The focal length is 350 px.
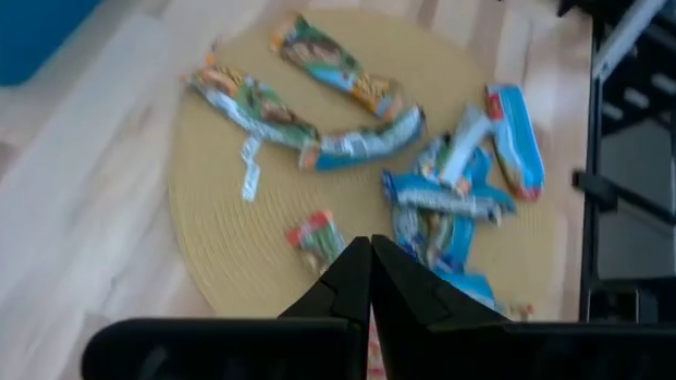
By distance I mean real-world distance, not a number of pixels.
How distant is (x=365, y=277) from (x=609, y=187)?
445 mm

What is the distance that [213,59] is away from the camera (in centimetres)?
31.2

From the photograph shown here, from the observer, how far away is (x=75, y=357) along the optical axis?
0.223 meters

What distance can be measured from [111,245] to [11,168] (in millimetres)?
87

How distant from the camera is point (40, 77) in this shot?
26.7 centimetres

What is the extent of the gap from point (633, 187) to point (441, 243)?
1.940 meters

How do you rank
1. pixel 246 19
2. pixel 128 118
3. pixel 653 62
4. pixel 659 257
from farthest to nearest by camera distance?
pixel 659 257
pixel 653 62
pixel 246 19
pixel 128 118

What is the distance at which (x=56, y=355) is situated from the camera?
22.0cm

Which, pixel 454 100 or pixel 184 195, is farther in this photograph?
pixel 454 100

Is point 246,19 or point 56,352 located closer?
point 56,352

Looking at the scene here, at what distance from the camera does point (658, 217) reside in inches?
66.36

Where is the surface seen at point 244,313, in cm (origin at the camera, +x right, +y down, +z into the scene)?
(-6.9, 9.0, 25.7)

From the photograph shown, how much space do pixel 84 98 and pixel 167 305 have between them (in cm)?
17.2

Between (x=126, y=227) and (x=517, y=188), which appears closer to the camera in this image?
(x=126, y=227)

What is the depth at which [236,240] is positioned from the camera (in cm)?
27.1

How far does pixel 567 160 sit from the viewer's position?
403 mm

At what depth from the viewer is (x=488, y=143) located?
14.62 inches

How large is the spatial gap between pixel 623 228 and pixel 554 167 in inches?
63.61

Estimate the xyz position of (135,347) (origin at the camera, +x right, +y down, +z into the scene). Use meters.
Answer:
(-0.020, 0.016, 0.035)

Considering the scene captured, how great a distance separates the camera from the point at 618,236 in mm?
1564

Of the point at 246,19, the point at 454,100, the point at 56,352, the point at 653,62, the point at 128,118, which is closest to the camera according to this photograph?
the point at 56,352

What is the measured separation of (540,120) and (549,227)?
130 millimetres

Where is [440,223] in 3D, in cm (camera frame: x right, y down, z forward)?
(8.9, 2.9, 30.6)
